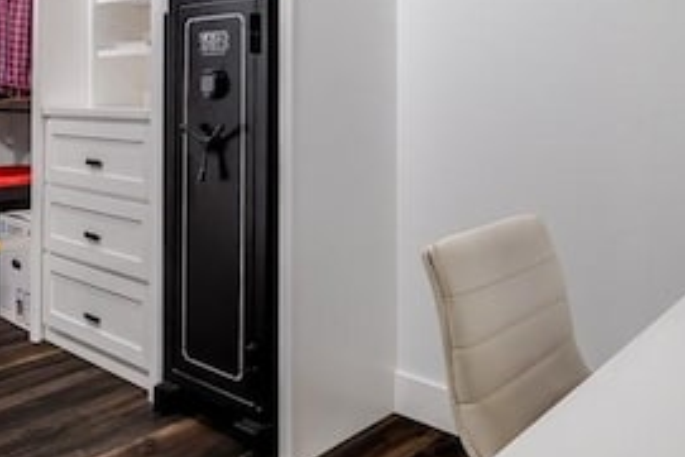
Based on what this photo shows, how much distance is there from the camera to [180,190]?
251cm

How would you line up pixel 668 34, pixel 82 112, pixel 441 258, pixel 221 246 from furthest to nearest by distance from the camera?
pixel 82 112 > pixel 221 246 > pixel 668 34 > pixel 441 258

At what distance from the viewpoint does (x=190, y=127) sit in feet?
7.96

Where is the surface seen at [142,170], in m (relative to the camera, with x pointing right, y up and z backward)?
(-0.85, 0.26, -2.70)

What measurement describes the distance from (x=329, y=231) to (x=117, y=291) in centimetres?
112

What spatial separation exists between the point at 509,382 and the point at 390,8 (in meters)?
1.64

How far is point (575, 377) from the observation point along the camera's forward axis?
1498mm

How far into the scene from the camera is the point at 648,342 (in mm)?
1149

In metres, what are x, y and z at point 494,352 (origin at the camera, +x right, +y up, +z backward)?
(0.26, -0.20, -1.24)

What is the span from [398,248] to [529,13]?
101 cm

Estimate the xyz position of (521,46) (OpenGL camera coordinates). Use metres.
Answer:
(0.61, 0.64, -2.25)

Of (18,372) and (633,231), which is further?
(18,372)

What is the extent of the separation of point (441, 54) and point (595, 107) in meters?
0.58

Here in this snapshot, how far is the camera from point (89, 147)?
2929 mm

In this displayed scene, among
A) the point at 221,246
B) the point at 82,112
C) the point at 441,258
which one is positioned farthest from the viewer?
the point at 82,112

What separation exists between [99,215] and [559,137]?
6.41 ft

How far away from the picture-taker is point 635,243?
2157 millimetres

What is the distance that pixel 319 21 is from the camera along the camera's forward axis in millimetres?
2161

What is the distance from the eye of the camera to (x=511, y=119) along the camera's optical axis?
91.0 inches

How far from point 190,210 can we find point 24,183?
6.00 ft

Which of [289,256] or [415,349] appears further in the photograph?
[415,349]

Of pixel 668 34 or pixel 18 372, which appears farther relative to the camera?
pixel 18 372

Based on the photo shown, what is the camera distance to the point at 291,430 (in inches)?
89.7
